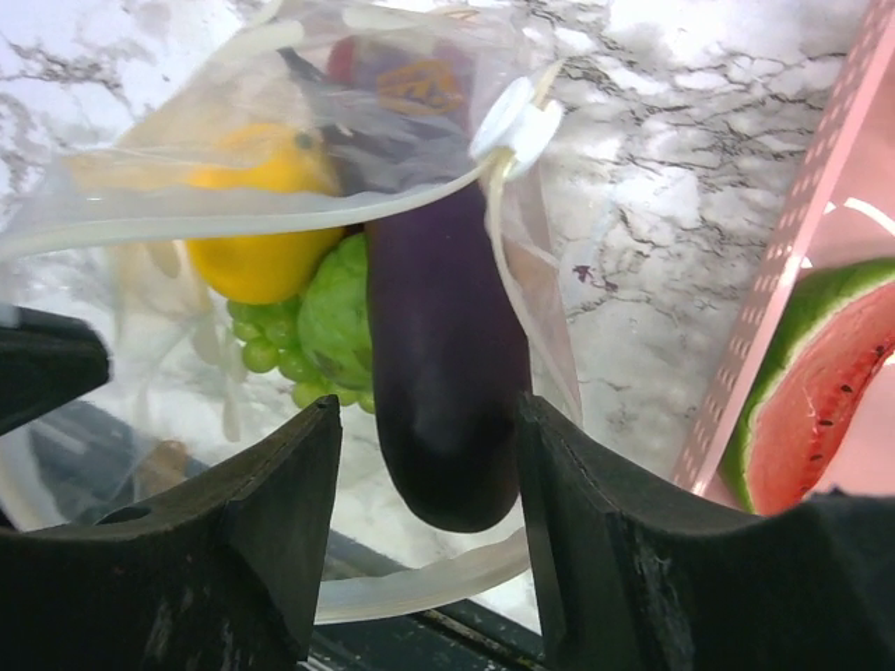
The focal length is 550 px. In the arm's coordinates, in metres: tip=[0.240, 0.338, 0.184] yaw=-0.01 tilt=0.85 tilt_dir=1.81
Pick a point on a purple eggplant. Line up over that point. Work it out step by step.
Purple eggplant: at (441, 366)
Going straight down, the gripper lands at: (430, 411)
Gap right in the image ≈ 0.006 m
Gap up in the image ≈ 0.013 m
Image right, in the arm's axes = (cos(yaw), sin(yaw)) = (cos(-0.01), sin(-0.01)) = (1.000, -0.010)
Image up, in the arm's axes = (-sin(yaw), cos(yaw)) = (0.010, 1.000)
Move = gap right × image right + gap up × image up = 0.006 × (1.000, -0.010) + 0.013 × (0.010, 1.000) = (0.006, 0.013) m
New position = tip + move = (0.240, 0.338) + (0.006, 0.013) = (0.246, 0.351) m
Length of the move = √(0.006² + 0.013²) = 0.014 m
Lined up before the move (within 0.02 m)? 0.014 < 0.02, so yes
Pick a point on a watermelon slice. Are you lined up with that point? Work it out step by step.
Watermelon slice: at (818, 399)
Going straight down, the gripper lands at: (430, 411)
Gap right in the image ≈ 0.137 m
Gap up in the image ≈ -0.017 m, ignoring height (the point only appears above the landing spot because of the viewpoint)
Image right, in the arm's axes = (cos(yaw), sin(yaw)) = (cos(-0.01), sin(-0.01)) = (1.000, -0.010)
Image up, in the arm's axes = (-sin(yaw), cos(yaw)) = (0.010, 1.000)
Move = gap right × image right + gap up × image up = 0.137 × (1.000, -0.010) + (-0.017) × (0.010, 1.000) = (0.137, -0.018) m
New position = tip + move = (0.240, 0.338) + (0.137, -0.018) = (0.377, 0.320) m
Length of the move = √(0.137² + (-0.018)²) = 0.138 m
Lined up (within 0.02 m)? 0.138 ≥ 0.02, so no
